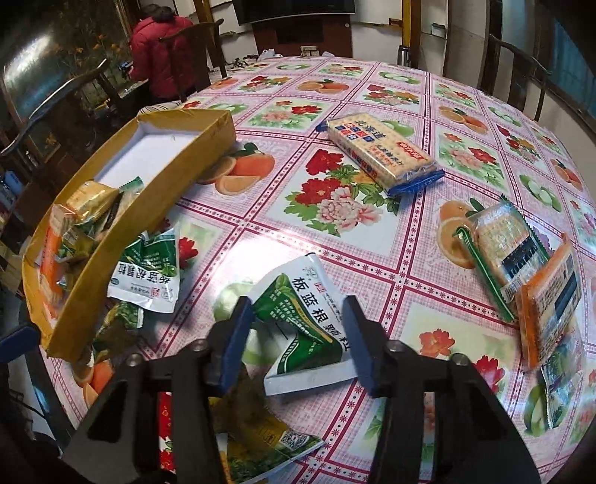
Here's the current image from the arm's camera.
How much distance lies between the blue cracker pack near (379, 152) and the table near (373, 231), point to point (mm)? Digits only.
69
How much distance lies between the crumpled green-and-white sachet near (303, 327) and the gold box near (156, 193), point to point (mm)? Digits only.
161
How much distance lies between the point at (383, 84) and the point at (275, 210), point to point (mm)? Digits only.
341
How much distance lies between the point at (332, 212) and the point at (360, 329), point to point (mm)? Digits only.
98
How much distance lies between the point at (288, 107) and the point at (435, 200), point to point (mm)? Digits only.
233
I need to know which is nearer the camera, the crumpled green-and-white sachet near (303, 327) or the point at (360, 329).
point at (360, 329)
What is the depth value of the table near (373, 231) (mm)? Digits only.
153
